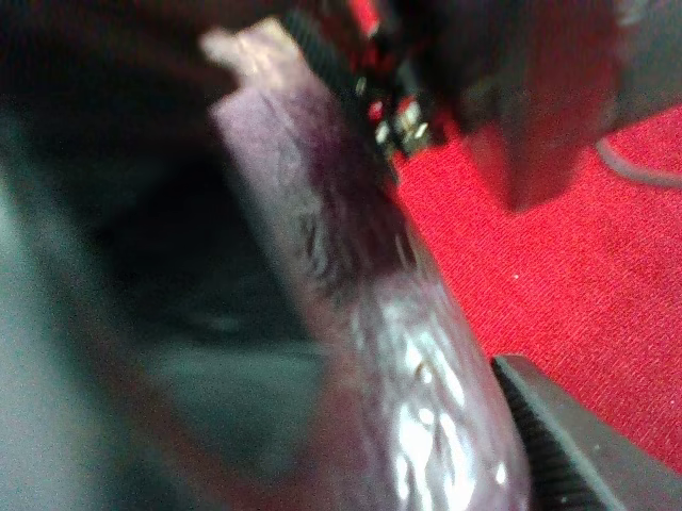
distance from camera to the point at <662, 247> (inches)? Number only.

16.2

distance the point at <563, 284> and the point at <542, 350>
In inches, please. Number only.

1.8

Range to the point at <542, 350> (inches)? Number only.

14.9

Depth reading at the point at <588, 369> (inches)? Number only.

14.8

